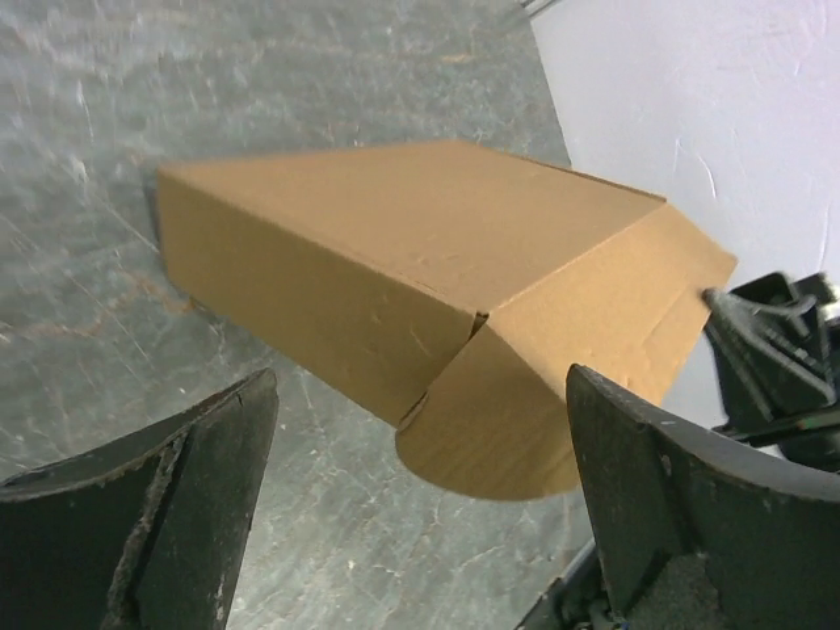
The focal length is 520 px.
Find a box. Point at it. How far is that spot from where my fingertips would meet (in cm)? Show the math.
Where the fingertips would meet: at (420, 383), depth: about 14.9 cm
Box: at (439, 278), depth: about 17.4 cm
Ahead = object depth - fingertip depth = 17.4 - 14.9 = 2.5 cm
Right of the fingertips: about 0.6 cm
Down from the fingertips: about -3.2 cm
Distance = sqrt(ahead^2 + right^2 + down^2) = sqrt(2.5^2 + 0.6^2 + (-3.2)^2) = 4.1 cm
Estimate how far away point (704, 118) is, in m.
0.691
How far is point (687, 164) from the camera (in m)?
0.709
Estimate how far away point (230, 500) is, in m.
0.114
